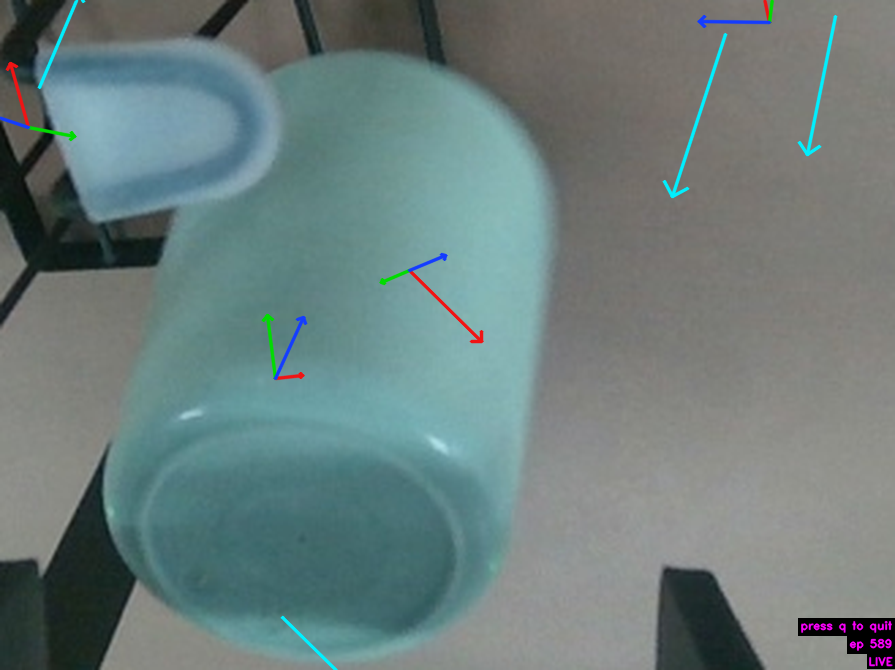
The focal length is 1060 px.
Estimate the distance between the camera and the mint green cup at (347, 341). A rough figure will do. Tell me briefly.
About 145 mm.
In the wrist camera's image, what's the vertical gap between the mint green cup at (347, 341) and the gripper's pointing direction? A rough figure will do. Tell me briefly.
I'd say 43 mm up.
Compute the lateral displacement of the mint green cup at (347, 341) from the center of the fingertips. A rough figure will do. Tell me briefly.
1 mm left, more or less.
